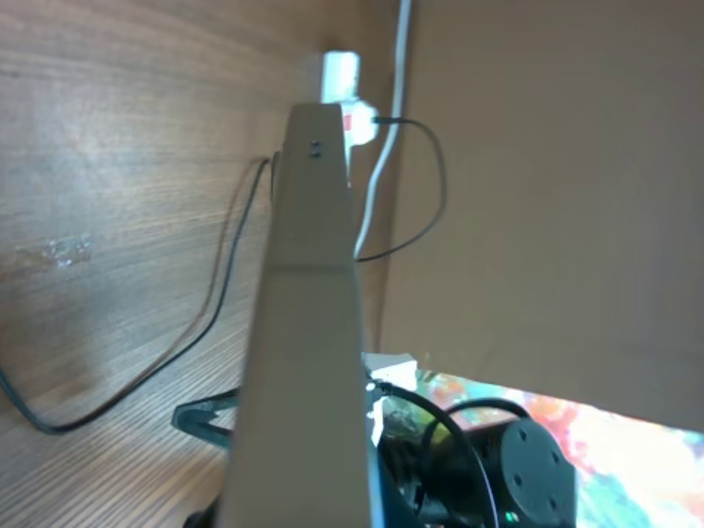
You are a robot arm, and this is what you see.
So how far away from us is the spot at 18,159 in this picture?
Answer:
22.9 centimetres.
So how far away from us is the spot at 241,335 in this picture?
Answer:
47.4 centimetres.
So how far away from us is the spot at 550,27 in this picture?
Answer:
81.5 centimetres.
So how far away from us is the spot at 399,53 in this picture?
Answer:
80.7 centimetres.
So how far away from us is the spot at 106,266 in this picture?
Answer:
29.5 centimetres.
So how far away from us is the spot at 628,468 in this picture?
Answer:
226.6 centimetres.
